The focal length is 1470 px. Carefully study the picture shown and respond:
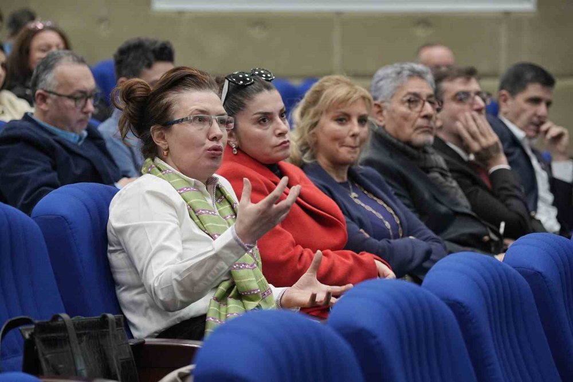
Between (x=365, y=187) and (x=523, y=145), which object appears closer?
(x=365, y=187)

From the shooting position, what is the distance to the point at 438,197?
615 cm

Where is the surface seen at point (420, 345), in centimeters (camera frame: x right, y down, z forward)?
(22, 25, 238)

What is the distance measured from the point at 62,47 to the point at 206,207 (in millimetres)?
3633

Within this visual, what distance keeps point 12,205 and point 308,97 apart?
4.18 ft

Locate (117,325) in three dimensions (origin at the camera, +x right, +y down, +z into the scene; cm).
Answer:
(-35, 28, 307)

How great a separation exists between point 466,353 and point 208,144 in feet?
4.27

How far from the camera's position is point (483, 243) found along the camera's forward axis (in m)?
6.18

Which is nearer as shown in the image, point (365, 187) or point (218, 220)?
point (218, 220)

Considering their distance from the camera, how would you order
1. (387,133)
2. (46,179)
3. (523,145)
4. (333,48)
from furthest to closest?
1. (333,48)
2. (523,145)
3. (387,133)
4. (46,179)

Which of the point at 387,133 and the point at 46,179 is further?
the point at 387,133

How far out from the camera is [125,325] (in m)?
3.62

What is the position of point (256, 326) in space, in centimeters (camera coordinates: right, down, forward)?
(-4, 17, 185)

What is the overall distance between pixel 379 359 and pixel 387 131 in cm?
420

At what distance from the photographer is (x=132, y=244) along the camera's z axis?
11.3 ft

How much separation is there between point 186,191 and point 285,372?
1867 mm

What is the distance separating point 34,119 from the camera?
17.3ft

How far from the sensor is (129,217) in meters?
3.50

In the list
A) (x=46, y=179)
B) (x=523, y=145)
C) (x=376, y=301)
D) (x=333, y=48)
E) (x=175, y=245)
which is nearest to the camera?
(x=376, y=301)

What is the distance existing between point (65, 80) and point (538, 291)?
2525 millimetres

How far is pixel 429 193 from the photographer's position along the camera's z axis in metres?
6.11

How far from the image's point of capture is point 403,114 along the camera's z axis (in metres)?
6.25

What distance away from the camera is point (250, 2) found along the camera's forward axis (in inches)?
400
